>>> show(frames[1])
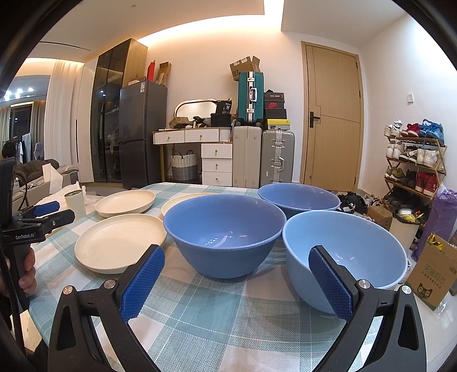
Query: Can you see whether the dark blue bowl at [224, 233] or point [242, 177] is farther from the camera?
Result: point [242, 177]
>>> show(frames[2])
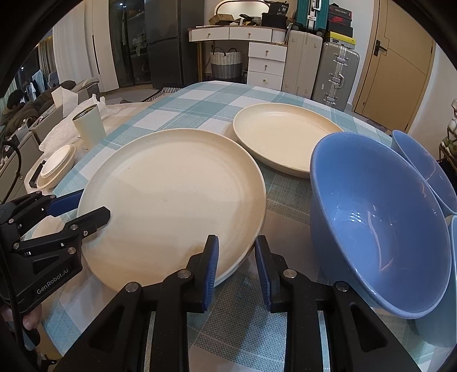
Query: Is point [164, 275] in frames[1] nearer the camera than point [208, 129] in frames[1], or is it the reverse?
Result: point [164, 275] in frames[1]
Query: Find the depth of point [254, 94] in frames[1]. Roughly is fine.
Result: about 1.9 m
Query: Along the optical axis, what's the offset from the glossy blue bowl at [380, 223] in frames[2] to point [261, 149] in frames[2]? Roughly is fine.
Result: about 0.1 m
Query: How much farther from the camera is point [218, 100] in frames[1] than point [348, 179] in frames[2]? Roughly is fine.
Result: 2.1 m
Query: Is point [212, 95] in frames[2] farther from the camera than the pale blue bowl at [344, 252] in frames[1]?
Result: yep
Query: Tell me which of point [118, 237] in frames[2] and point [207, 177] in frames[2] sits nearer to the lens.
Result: point [118, 237] in frames[2]
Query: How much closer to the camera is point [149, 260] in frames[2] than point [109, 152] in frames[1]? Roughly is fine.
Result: 2.3 m
